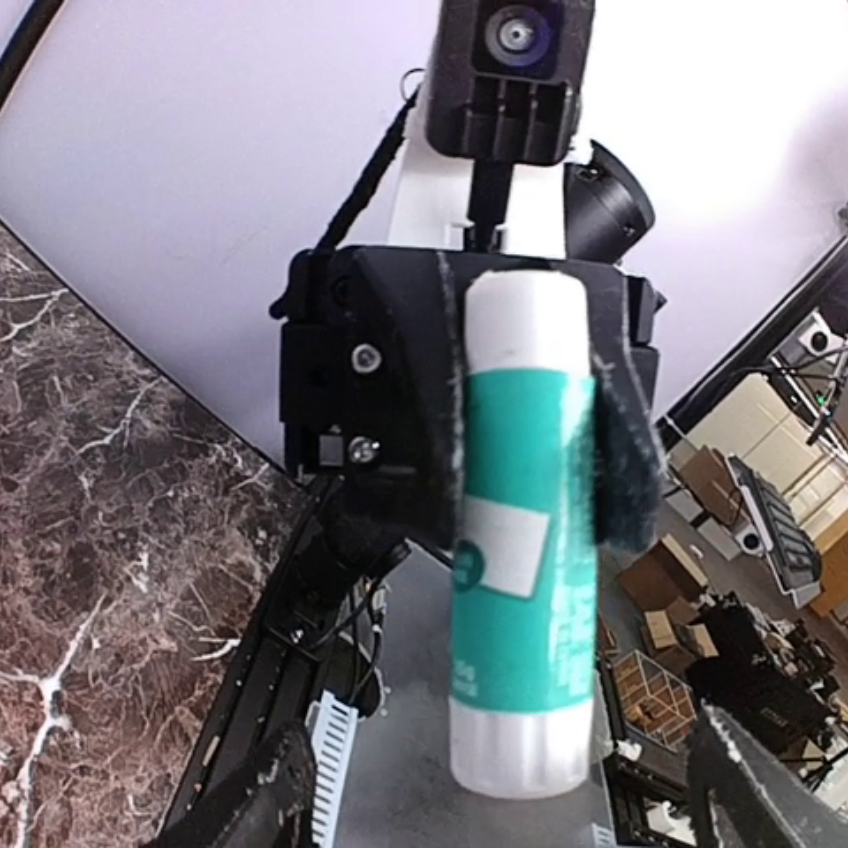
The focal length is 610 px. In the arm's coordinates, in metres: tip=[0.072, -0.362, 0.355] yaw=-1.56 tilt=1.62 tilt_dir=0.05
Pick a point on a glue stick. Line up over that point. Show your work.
Glue stick: pixel (523, 610)
Going straight down, the gripper lands at: (504, 747)
Error right in the image ≈ -0.017 m, after correcting for the viewing angle (in raw pixels, the point is right of the landing spot)
Error up in the image ≈ 0.002 m
Image right, in the arm's axes = (cos(yaw), sin(yaw)) = (cos(-1.56), sin(-1.56)) = (0.011, -1.000)
Image up, in the arm's axes = (-sin(yaw), cos(yaw)) = (1.000, 0.011)
Move = error right × image right + error up × image up = -0.017 × (0.011, -1.000) + 0.002 × (1.000, 0.011) = (0.002, 0.017) m
Target = tip + move = (0.072, -0.362) + (0.002, 0.017) = (0.074, -0.345) m
Length of the move = √(0.002² + 0.017²) = 0.017 m
Lined up before the move (within 0.02 m)? 0.017 < 0.02, so yes
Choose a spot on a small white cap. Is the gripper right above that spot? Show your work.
Small white cap: pixel (527, 317)
Going straight down, the gripper lands at: (504, 747)
Error right in the image ≈ -0.042 m, after correcting for the viewing angle (in raw pixels, the point is right of the landing spot)
Error up in the image ≈ 0.023 m
Image right, in the arm's axes = (cos(yaw), sin(yaw)) = (cos(-1.56), sin(-1.56)) = (0.011, -1.000)
Image up, in the arm's axes = (-sin(yaw), cos(yaw)) = (1.000, 0.011)
Move = error right × image right + error up × image up = -0.042 × (0.011, -1.000) + 0.023 × (1.000, 0.011) = (0.023, 0.042) m
Target = tip + move = (0.072, -0.362) + (0.023, 0.042) = (0.095, -0.320) m
Length of the move = √(0.023² + 0.042²) = 0.048 m
Lined up (within 0.02 m)? 0.048 ≥ 0.02, so no
